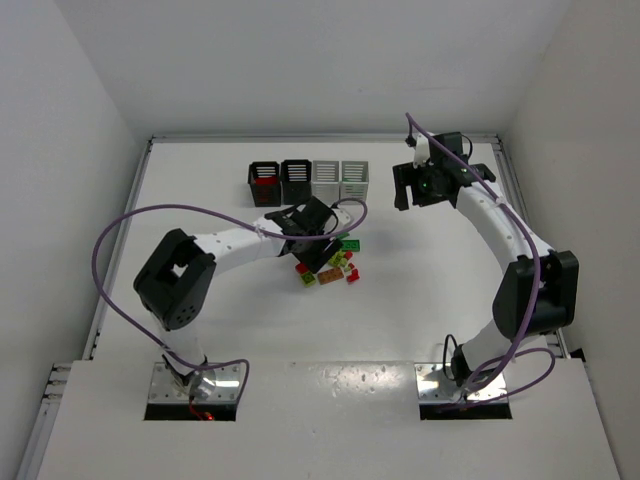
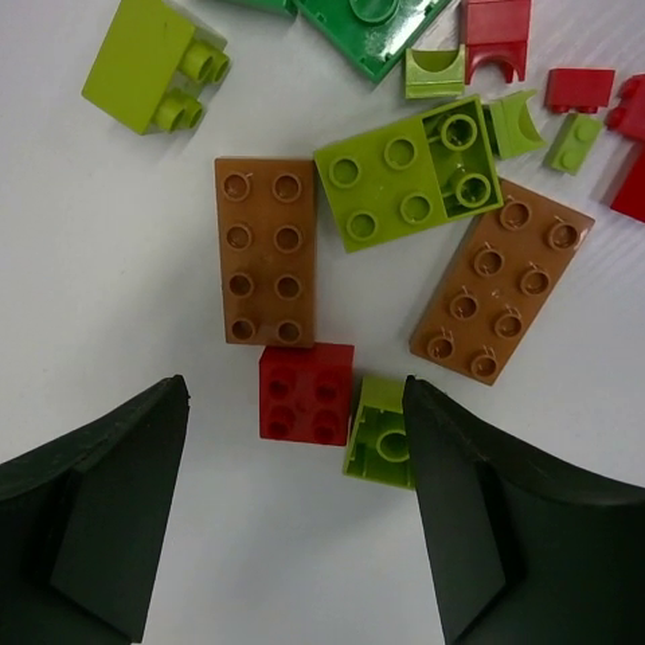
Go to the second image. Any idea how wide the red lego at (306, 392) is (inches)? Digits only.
1.3

